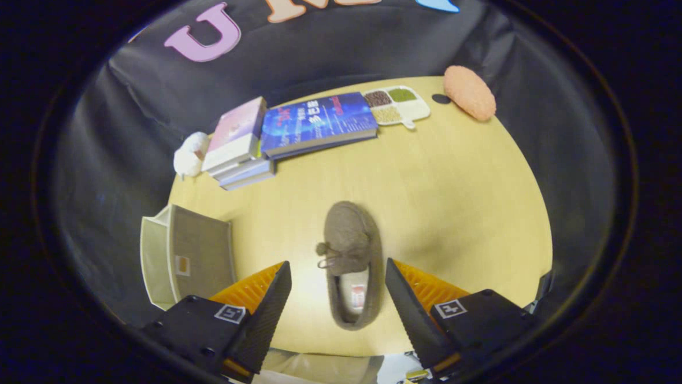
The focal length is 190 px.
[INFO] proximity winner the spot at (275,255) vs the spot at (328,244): The spot at (328,244).
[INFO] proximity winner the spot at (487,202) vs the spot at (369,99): The spot at (487,202).
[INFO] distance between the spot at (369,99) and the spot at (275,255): 48.7 centimetres.
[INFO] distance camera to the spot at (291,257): 33.2 centimetres.
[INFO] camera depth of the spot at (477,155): 32.6 centimetres.
